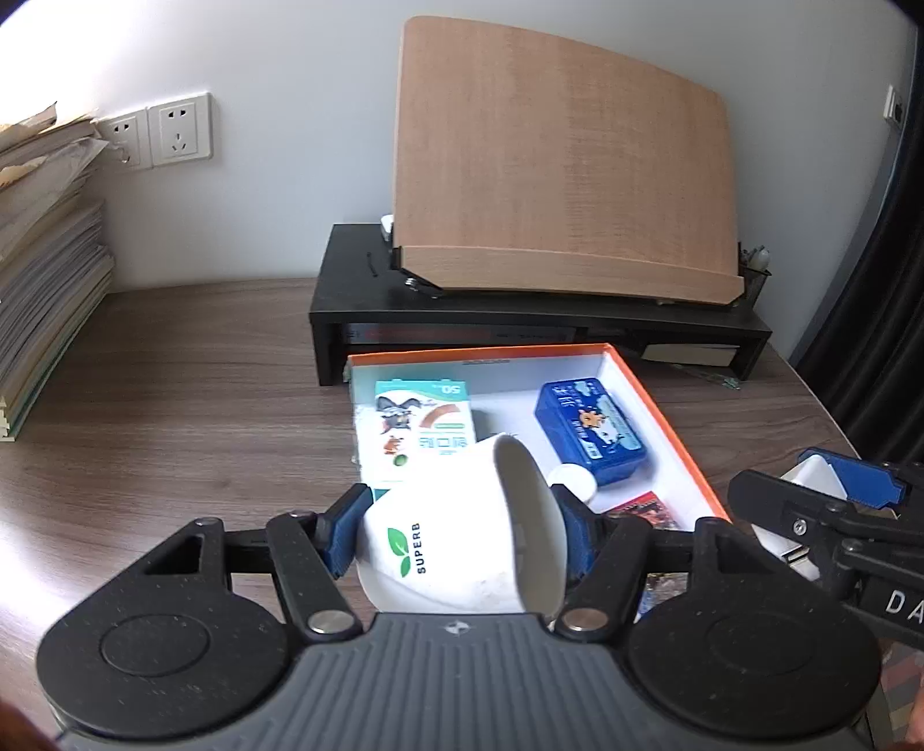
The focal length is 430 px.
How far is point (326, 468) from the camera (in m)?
0.303
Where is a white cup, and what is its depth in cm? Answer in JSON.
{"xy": [469, 535], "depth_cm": 9.8}
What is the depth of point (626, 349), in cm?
44.5
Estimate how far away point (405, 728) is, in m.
0.039
